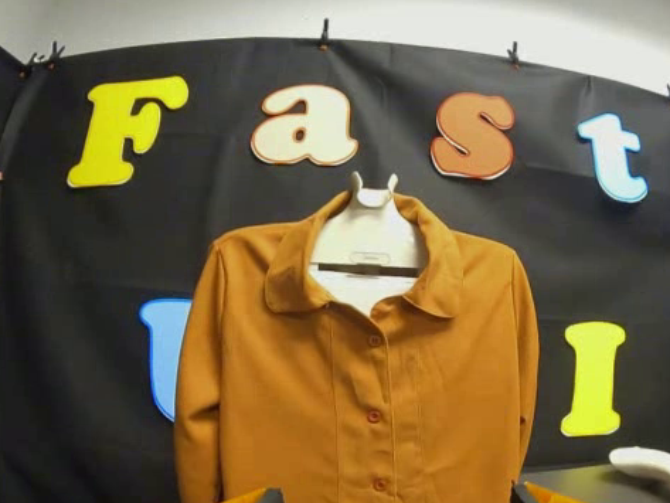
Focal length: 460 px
**Question:** As seen in the photo, which lies farther from the camera: the spot at 461,199 or the rust-brown shirt located at 363,410?
**Answer:** the spot at 461,199

**Question:** Determine whether the spot at 227,383 or the spot at 602,417 is closer to the camera.
**Answer:** the spot at 227,383

**Question:** Need depth of the spot at 278,176 from the camera. (in inches)
**Answer:** 37.3 inches

**Question:** How far away does the spot at 554,479 sit from the point where this was shot (inches)?
**Answer:** 20.8 inches

**Question:** Distance of the spot at 543,401 from the lens (inches)?
**Answer:** 35.9 inches

